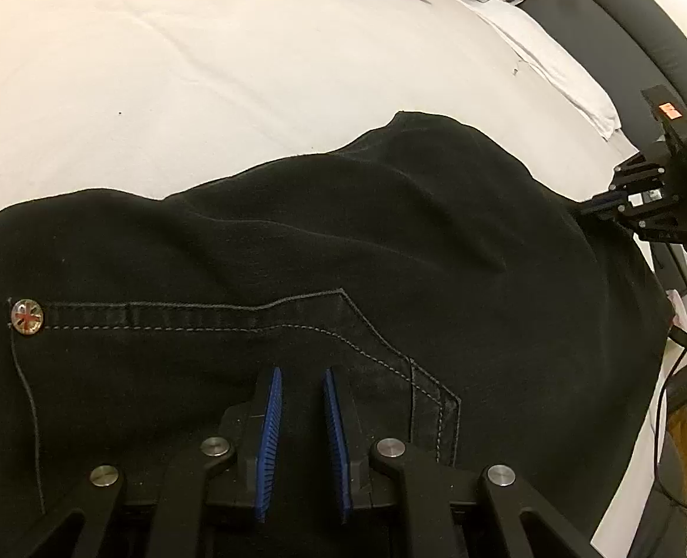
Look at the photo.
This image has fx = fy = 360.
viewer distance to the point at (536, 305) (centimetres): 18.9
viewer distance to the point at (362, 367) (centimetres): 13.5
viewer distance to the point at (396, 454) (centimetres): 7.9
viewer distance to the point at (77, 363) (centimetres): 9.4
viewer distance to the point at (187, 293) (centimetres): 12.0
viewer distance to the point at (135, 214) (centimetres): 12.3
